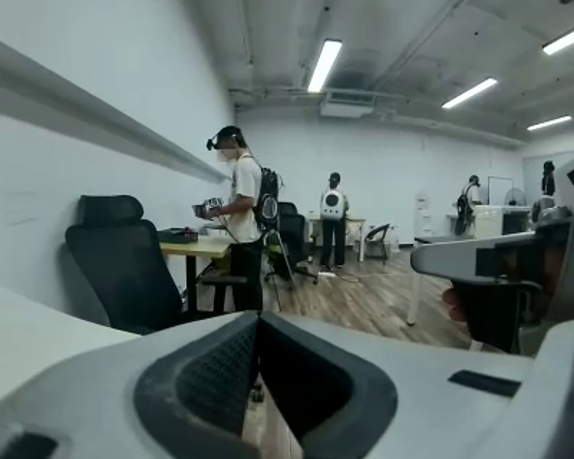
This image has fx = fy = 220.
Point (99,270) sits 70.8 centimetres from the camera.
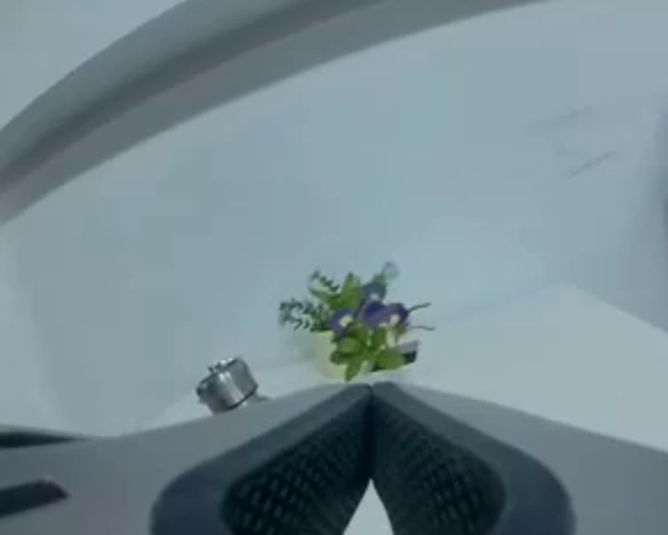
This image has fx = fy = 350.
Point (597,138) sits 53.9 centimetres from the camera.
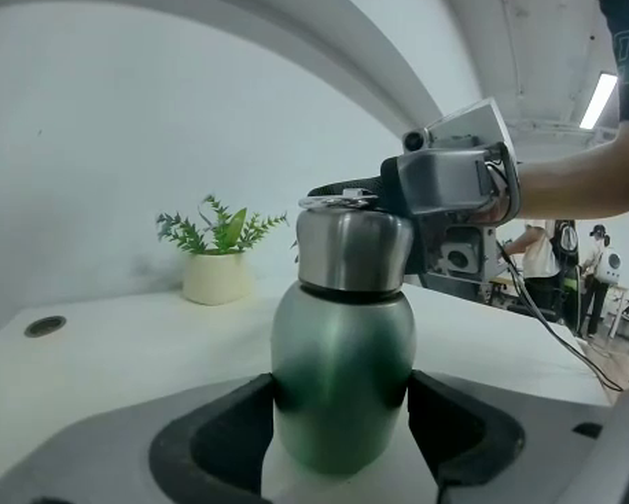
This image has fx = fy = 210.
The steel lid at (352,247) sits 6.6 centimetres from the camera.
